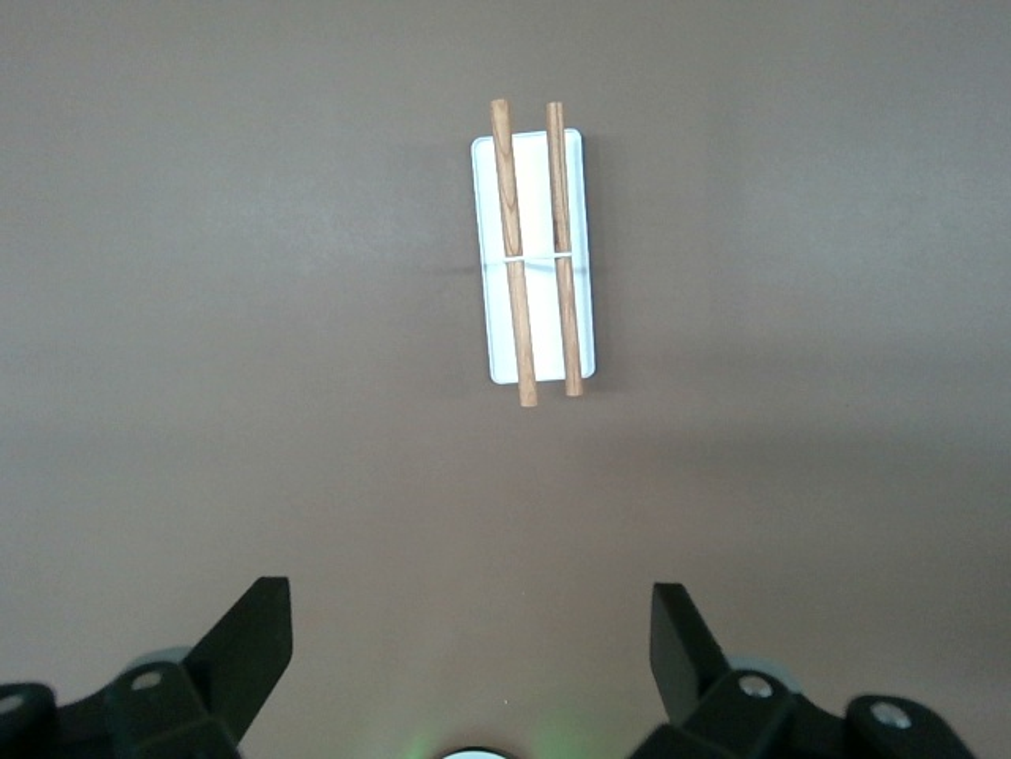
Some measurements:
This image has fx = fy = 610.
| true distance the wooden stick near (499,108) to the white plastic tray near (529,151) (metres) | 0.110 |
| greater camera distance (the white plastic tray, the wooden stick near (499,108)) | white plastic tray |
